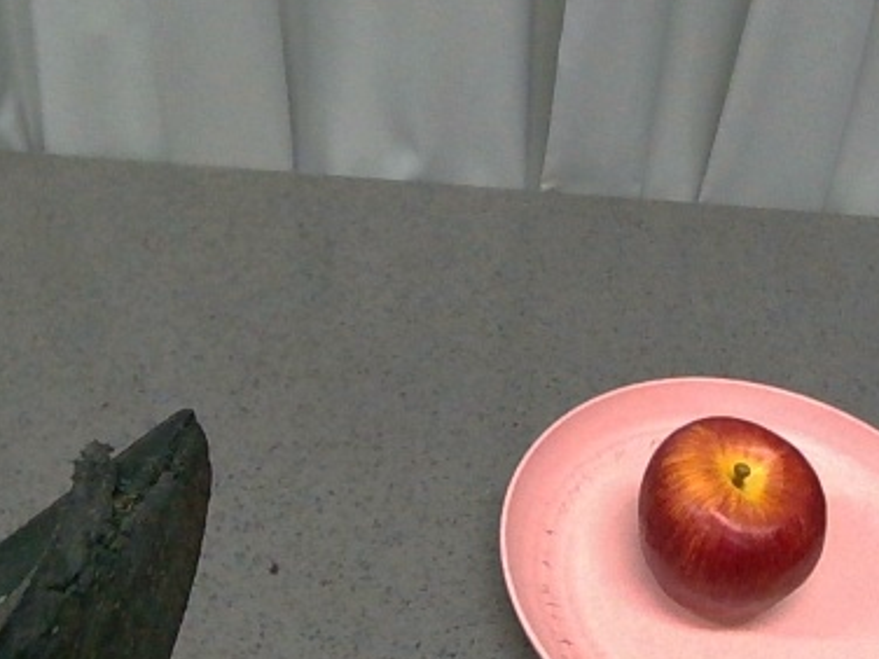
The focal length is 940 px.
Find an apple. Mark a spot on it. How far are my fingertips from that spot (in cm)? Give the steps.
Where the fingertips would meet: at (598, 444), depth ≈ 10.2 cm
Apple: at (730, 494), depth ≈ 38.5 cm
Ahead = object depth - fingertip depth = 38.5 - 10.2 = 28.3 cm
Right of the fingertips ≈ 8.3 cm
Down from the fingertips ≈ 7.2 cm
Total distance = √(ahead² + right² + down²) = √(28.3² + 8.3² + 7.2²) = 30.4 cm
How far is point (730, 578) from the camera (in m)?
0.377
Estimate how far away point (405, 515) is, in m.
0.461
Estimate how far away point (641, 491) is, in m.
0.410
